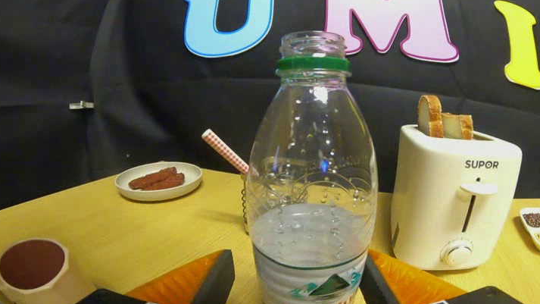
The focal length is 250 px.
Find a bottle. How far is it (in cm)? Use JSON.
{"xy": [311, 204], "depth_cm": 9.2}
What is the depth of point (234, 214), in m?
0.391
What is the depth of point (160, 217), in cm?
35.2
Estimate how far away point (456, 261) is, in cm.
19.7
